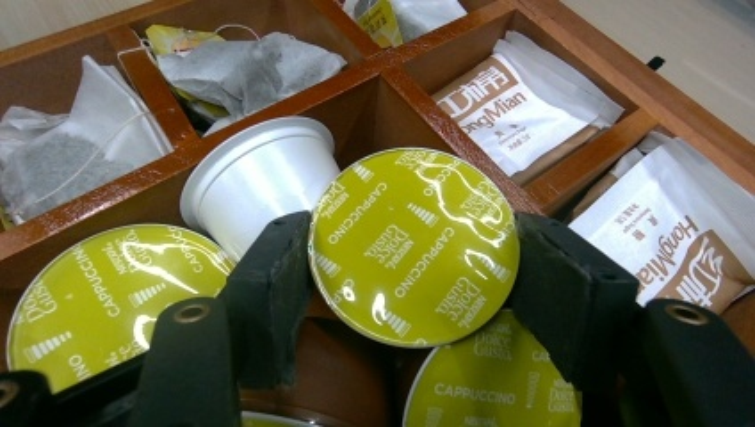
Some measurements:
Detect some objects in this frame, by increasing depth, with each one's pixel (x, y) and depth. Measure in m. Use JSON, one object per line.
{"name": "tea bag", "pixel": [243, 77], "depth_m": 0.118}
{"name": "white paper packet", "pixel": [673, 219], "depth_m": 0.118}
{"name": "tea bag", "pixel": [109, 132], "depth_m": 0.121}
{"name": "brown wooden box", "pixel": [380, 102], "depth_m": 0.128}
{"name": "tea bag", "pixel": [162, 40], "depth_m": 0.129}
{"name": "white paper packet", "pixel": [492, 104], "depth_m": 0.140}
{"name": "white paper packet", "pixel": [552, 79], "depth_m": 0.141}

